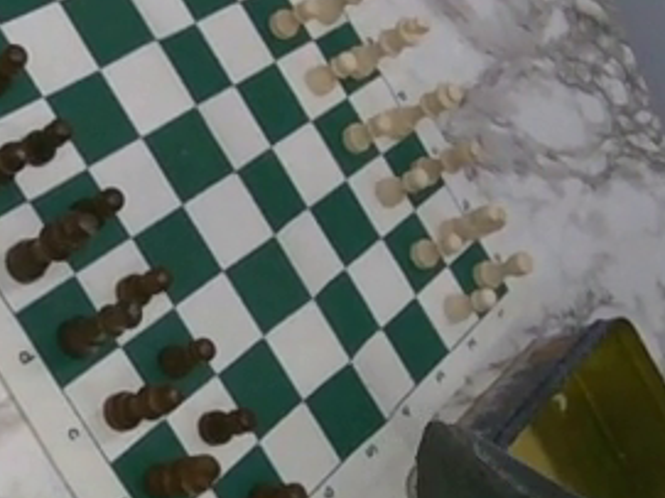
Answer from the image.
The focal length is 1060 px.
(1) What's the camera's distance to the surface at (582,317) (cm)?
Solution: 70.8 cm.
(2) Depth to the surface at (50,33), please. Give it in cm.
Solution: 47.9 cm.
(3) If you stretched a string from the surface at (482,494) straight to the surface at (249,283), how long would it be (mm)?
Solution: 397 mm.
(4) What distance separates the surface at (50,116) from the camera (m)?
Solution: 0.465 m.
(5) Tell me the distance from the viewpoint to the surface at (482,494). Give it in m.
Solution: 0.125 m.
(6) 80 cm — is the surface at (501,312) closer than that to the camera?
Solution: Yep.
